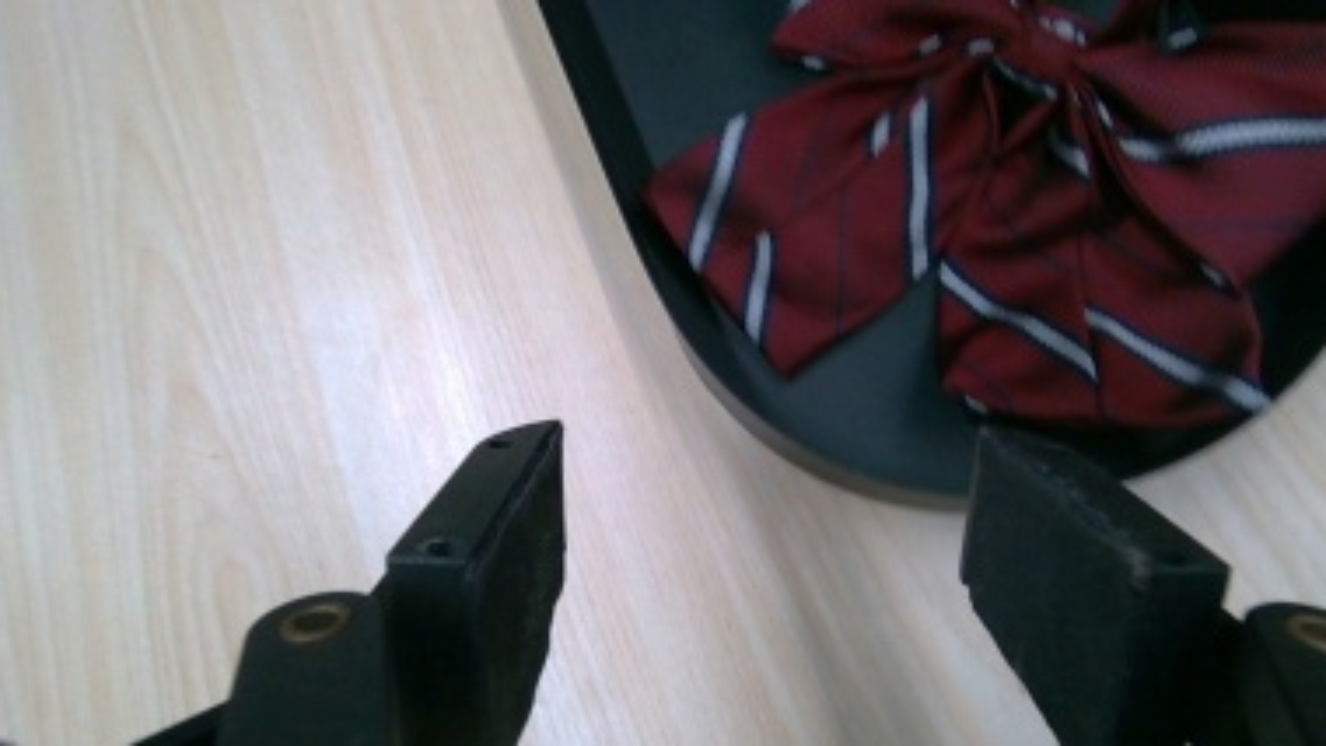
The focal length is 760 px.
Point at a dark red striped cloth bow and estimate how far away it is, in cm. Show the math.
Pixel: (1075, 166)
Edges: (685, 154), (1295, 236)
Size in pixels = √((1295 - 685)² + (236 - 154)²) = 615 px
Physical size ≈ 13.1 cm
Depth = focal length × physical size / size in pixels = 760 × 13.1 / 615 = 16.2 cm
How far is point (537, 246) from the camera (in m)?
0.202
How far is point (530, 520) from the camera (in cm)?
8.4
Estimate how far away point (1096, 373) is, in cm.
15.6
